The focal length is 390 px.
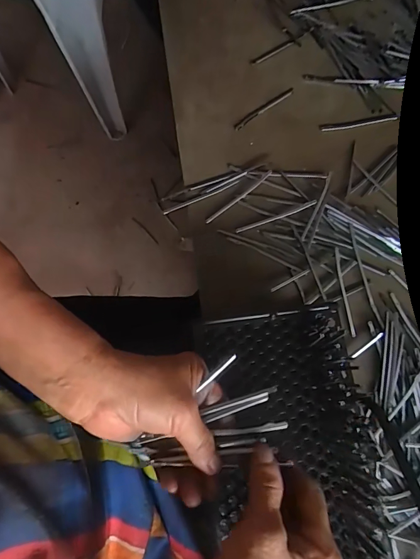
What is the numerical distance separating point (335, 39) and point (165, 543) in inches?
26.86

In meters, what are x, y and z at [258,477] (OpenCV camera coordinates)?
(0.034, 0.139, 0.271)

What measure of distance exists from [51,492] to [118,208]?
2.860 feet

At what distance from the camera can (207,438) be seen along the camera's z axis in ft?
0.911

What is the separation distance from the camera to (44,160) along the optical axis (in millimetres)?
1051

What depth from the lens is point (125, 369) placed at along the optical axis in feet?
0.854

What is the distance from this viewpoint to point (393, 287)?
0.467 meters

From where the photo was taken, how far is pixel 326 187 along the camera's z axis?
493mm

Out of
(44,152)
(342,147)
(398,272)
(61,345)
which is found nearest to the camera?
(61,345)

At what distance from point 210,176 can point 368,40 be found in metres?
0.317

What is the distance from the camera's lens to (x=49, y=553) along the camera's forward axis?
22.8 cm

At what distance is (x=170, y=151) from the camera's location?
103.7cm

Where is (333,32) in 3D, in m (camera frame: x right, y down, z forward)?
(0.182, -0.364, 0.570)

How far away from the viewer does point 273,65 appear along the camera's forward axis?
1.825 ft

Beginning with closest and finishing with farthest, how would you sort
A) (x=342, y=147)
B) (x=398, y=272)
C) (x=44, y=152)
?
1. (x=398, y=272)
2. (x=342, y=147)
3. (x=44, y=152)

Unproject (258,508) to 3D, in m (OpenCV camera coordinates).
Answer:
(0.033, 0.153, 0.258)

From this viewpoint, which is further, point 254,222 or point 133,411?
point 254,222

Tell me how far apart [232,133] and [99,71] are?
52.4cm

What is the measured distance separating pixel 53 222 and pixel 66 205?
2.32 inches

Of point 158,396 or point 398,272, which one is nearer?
point 158,396

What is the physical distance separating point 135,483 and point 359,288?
1.072ft

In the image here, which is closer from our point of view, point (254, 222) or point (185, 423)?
point (185, 423)

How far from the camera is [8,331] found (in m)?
0.261
